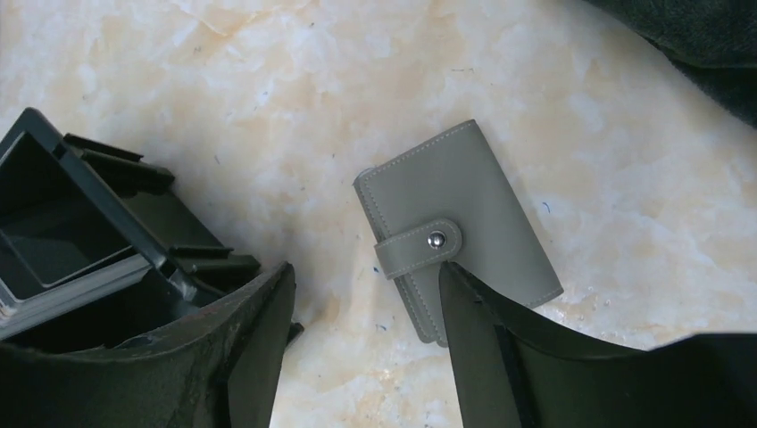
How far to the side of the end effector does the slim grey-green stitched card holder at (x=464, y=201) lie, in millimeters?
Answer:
It comes to 50 millimeters right.
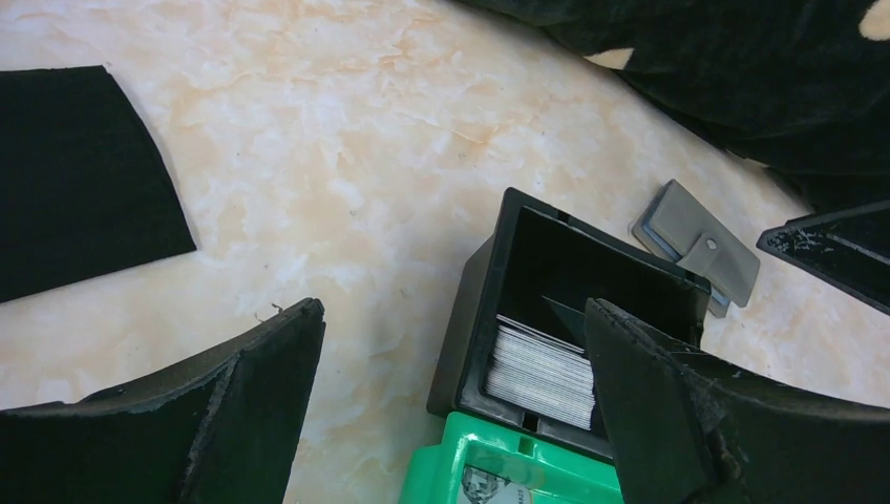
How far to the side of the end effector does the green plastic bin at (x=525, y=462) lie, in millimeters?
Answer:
It comes to 31 millimeters right.
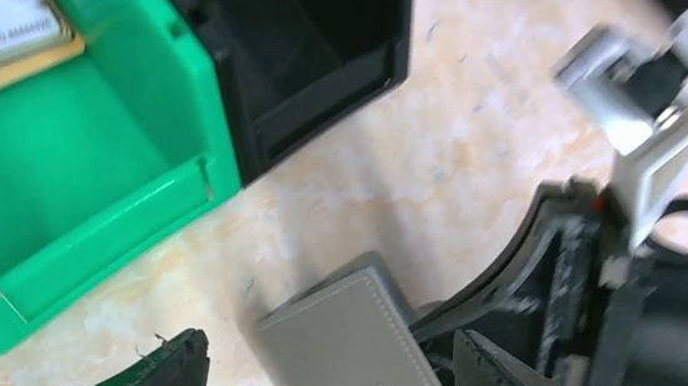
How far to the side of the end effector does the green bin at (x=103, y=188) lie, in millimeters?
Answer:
It comes to 106 millimeters left.
